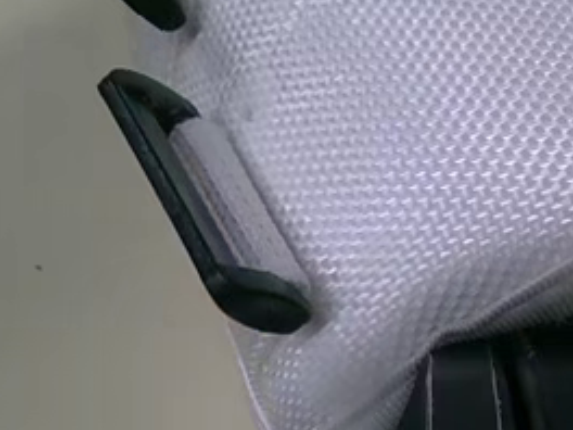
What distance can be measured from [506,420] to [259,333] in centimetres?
3.5

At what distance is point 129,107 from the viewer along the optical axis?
105 millimetres

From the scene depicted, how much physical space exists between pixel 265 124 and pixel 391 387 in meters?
0.036

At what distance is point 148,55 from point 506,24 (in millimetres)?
57

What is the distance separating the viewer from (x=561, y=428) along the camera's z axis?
69 mm

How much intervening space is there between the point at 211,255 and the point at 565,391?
0.038 m

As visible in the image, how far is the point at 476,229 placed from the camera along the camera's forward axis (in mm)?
87

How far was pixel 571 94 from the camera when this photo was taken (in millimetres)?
91

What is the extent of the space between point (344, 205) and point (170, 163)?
0.020 m

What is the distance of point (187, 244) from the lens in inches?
3.64

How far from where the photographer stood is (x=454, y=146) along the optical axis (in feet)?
0.304

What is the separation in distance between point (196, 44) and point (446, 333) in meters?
0.054

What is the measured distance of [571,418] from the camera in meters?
0.070

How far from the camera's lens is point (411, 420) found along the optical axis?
0.080 meters

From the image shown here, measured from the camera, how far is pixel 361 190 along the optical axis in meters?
0.096

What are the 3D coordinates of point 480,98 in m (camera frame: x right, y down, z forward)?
(0.022, -0.013, 0.094)

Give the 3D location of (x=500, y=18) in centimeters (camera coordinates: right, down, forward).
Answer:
(2.5, -2.3, 9.8)

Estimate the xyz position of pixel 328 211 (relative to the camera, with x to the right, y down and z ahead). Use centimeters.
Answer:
(0.5, 0.0, 9.7)
